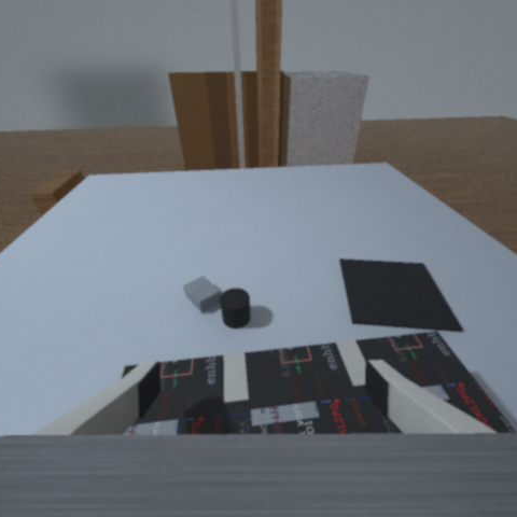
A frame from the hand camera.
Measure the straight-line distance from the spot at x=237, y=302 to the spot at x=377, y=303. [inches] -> 6 inches
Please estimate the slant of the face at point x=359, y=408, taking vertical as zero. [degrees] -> 90°
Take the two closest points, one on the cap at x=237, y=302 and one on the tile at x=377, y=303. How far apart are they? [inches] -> 4 inches
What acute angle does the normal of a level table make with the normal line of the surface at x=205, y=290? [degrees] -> 1°
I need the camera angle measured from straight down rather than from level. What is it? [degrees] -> 53°
